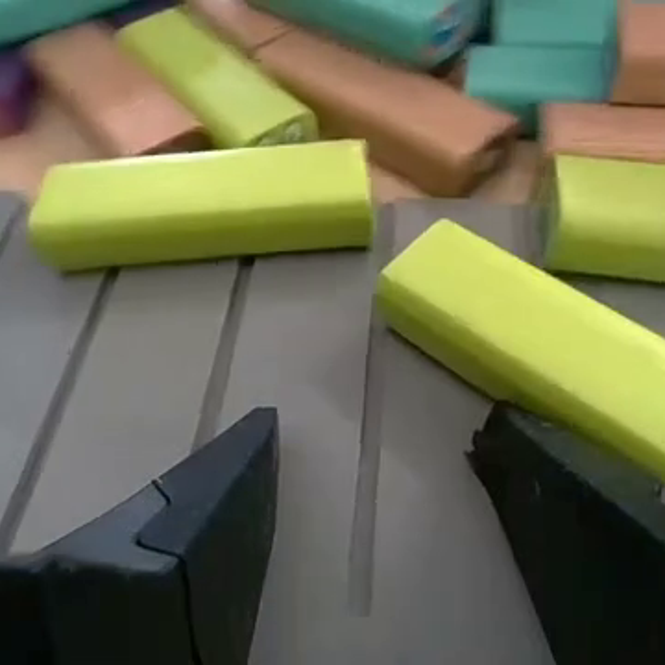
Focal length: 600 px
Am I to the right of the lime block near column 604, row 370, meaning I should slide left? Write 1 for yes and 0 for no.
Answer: 0
